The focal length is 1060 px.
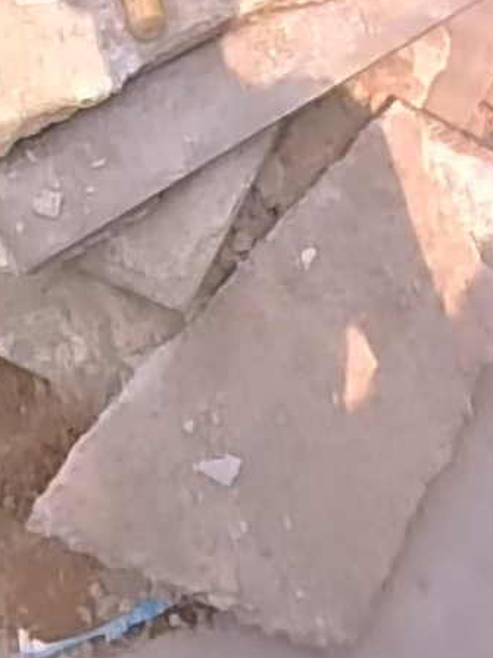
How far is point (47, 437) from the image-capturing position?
124.1 centimetres

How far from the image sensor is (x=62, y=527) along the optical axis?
1.09 metres

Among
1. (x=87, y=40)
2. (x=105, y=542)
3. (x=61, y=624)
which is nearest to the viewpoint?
(x=87, y=40)

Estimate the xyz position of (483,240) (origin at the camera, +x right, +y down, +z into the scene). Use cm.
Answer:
(26.9, -10.1, 121.4)

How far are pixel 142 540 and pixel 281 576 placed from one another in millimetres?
160

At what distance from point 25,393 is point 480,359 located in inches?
20.82

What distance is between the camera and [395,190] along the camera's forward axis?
1150 millimetres

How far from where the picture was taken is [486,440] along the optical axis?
1284 mm

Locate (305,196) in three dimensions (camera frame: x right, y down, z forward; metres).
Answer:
(0.064, -0.145, 1.156)

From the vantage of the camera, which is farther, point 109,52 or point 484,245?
point 484,245

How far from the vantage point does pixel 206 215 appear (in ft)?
3.35

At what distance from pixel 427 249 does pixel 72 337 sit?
1.316 feet

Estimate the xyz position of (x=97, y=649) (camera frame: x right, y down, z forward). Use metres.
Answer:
(-0.169, 0.361, 1.230)

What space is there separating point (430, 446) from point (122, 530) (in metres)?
0.35

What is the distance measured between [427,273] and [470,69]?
318 millimetres

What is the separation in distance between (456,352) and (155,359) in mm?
338

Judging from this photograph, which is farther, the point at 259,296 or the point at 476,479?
the point at 476,479

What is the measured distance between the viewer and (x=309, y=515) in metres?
1.18

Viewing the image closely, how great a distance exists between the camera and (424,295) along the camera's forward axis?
1166 millimetres

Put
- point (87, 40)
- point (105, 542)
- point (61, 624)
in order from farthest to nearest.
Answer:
point (61, 624) → point (105, 542) → point (87, 40)

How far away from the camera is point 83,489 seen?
42.67 inches

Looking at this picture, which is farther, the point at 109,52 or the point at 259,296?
the point at 259,296

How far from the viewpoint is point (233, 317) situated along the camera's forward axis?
3.719 feet
